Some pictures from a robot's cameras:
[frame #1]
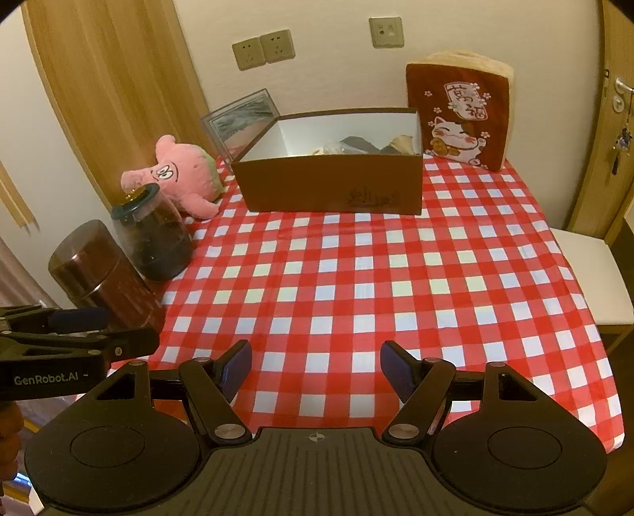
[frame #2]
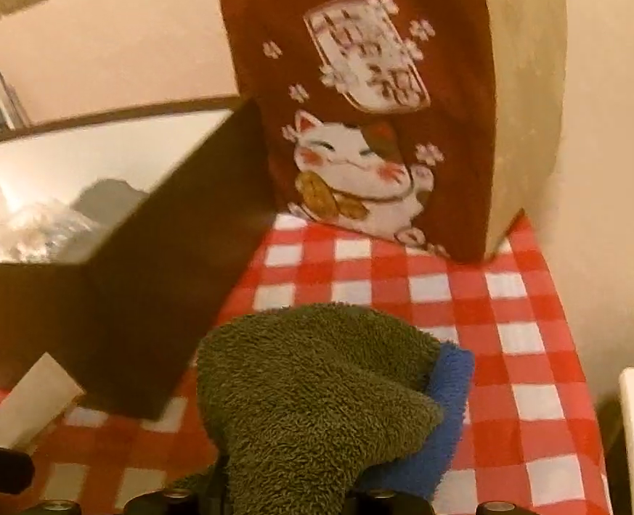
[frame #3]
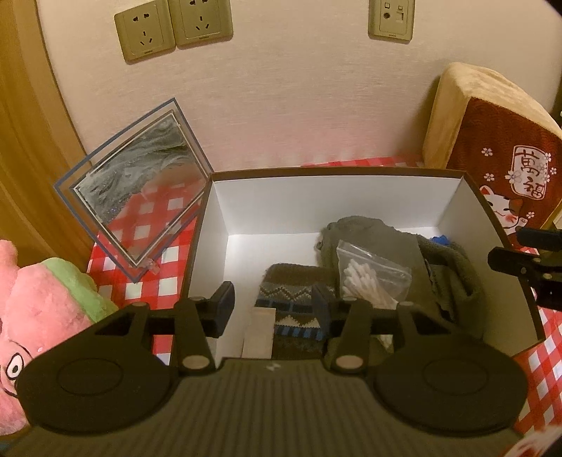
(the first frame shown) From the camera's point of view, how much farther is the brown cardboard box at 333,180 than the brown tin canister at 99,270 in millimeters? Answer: About 173mm.
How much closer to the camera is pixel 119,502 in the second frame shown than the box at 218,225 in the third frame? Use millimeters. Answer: 63mm.
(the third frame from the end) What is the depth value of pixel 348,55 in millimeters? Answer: About 629mm.
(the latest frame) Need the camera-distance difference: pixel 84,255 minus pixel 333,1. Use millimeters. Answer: About 77mm.
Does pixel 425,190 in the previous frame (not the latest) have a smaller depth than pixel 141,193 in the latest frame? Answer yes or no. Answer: No.
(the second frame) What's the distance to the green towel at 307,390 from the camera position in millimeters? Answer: About 117mm.
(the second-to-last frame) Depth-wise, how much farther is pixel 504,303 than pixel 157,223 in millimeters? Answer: About 52mm.
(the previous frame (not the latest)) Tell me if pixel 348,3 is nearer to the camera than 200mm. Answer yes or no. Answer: No.
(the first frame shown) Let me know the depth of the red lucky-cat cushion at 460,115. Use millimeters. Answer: About 495mm.
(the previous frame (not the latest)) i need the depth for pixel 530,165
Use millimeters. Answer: About 412mm.
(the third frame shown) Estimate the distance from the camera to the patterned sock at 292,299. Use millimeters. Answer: About 278mm.
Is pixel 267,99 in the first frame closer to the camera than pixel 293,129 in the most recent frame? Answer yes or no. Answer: No.
